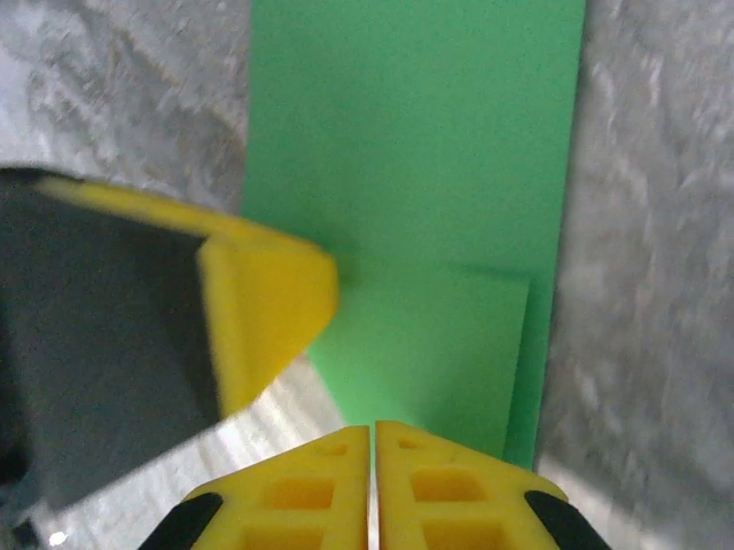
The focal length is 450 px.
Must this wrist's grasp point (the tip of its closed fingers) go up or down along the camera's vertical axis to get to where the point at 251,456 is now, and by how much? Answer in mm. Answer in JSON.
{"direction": "down", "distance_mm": 29}

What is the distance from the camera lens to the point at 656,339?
3.30 inches

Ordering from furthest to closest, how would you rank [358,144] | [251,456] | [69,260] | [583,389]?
[251,456]
[358,144]
[583,389]
[69,260]

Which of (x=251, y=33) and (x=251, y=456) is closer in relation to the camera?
(x=251, y=33)

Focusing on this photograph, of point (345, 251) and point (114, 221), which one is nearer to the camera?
point (114, 221)

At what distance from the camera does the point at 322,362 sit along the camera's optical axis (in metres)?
0.13

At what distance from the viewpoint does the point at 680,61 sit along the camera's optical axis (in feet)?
0.26

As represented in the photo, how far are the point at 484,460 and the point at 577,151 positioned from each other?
6.1 cm

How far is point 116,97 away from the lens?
189 millimetres

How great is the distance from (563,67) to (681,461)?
0.08m

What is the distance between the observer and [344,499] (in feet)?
0.20

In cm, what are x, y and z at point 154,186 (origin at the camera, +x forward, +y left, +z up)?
(17.8, 8.5, 3.6)

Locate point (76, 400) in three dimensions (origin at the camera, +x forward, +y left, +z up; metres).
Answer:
(0.076, 0.050, -0.022)

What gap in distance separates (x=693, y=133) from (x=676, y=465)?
2.41 inches

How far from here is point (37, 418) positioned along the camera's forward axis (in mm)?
75

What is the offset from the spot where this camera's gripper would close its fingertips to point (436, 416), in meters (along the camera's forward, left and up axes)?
(0.018, -0.016, 0.000)

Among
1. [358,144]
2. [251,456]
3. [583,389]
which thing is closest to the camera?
[583,389]

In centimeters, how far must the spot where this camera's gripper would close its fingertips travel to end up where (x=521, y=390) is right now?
3.5

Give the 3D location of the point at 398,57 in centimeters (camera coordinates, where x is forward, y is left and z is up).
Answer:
(11.0, -0.7, 5.4)

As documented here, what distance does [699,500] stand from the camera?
82 millimetres

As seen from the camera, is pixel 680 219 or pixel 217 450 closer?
pixel 680 219

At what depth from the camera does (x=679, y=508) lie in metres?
0.08

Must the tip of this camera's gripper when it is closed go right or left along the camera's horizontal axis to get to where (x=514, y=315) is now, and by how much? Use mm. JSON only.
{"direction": "right", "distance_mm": 31}

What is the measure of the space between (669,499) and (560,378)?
0.094 ft

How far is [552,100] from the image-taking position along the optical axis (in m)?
0.09

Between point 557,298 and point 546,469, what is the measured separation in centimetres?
3.8
